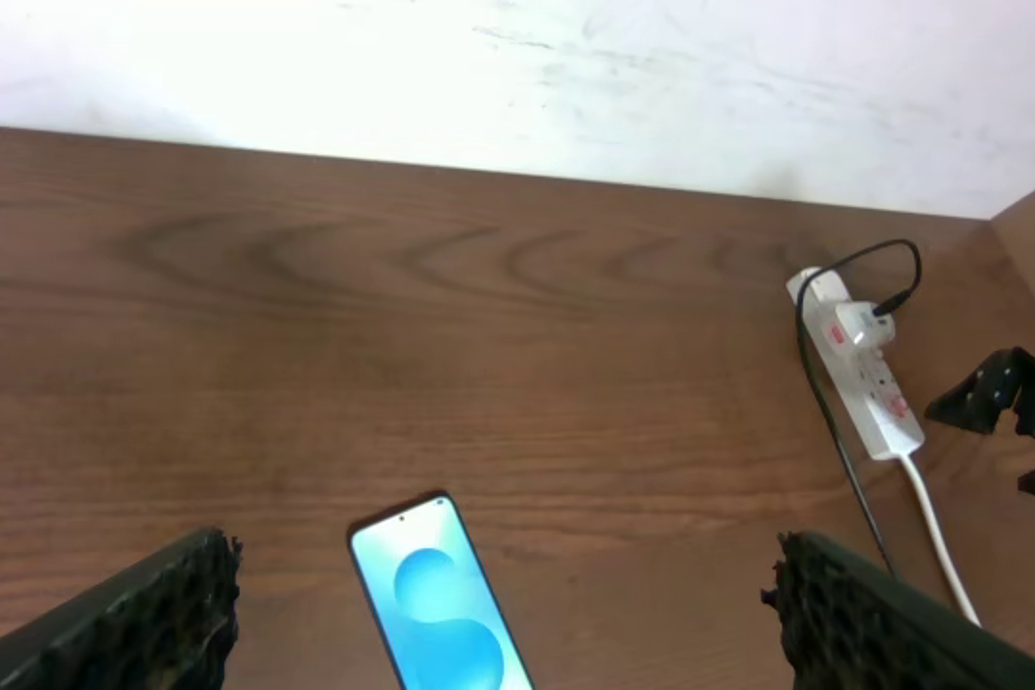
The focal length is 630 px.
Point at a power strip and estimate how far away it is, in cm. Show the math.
Pixel: (865, 380)
Edge pixels: (812, 281), (902, 455)
Apparent size = √((902 − 812)² + (455 − 281)²) = 196 px
Actual size ≈ 18.9 cm
Distance from the camera = focal length × actual size / apparent size = 630 × 18.9 / 196 = 60.8 cm
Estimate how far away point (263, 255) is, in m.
0.470
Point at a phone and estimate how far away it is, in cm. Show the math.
Pixel: (437, 616)
Edge pixels: (382, 631), (488, 586)
Apparent size = √((488 − 382)² + (631 − 586)²) = 115 px
Actual size ≈ 7.2 cm
Distance from the camera = focal length × actual size / apparent size = 630 × 7.2 / 115 = 39.4 cm
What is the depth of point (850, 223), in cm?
78.0
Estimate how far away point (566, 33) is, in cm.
47.7
